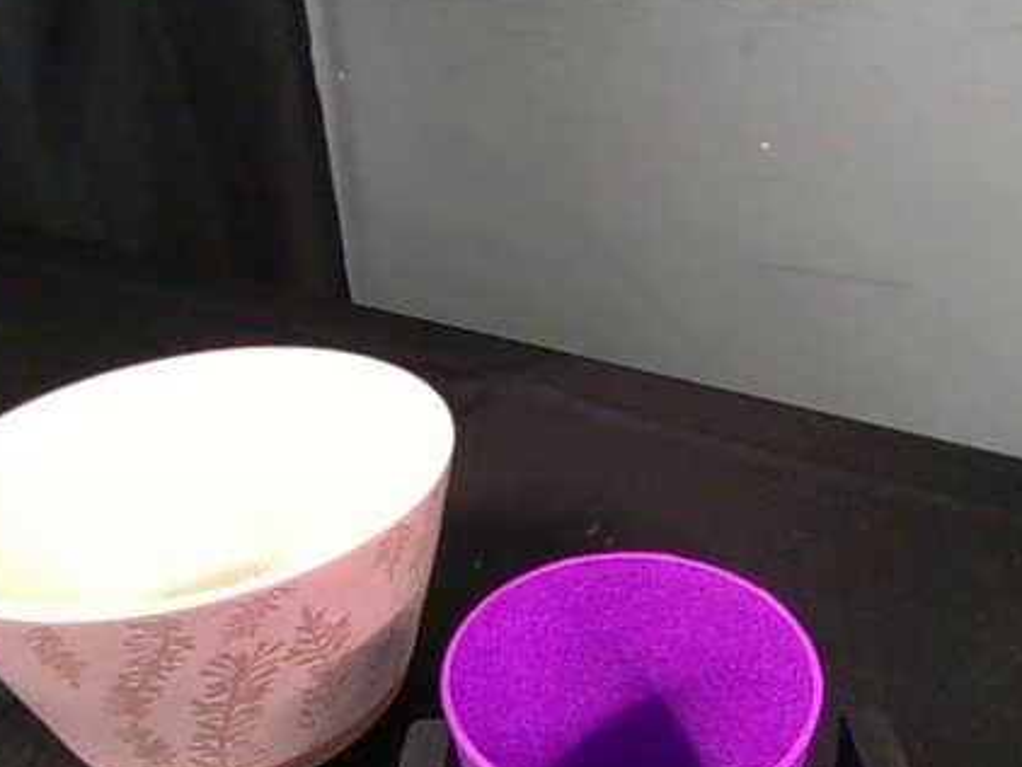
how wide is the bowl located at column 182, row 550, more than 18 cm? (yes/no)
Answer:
no
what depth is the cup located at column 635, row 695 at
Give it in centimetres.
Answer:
The depth is 16.7 cm.
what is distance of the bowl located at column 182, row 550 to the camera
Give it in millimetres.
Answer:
Estimated at 303 mm.
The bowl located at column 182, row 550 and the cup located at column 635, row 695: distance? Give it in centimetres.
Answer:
Roughly 19.3 cm.
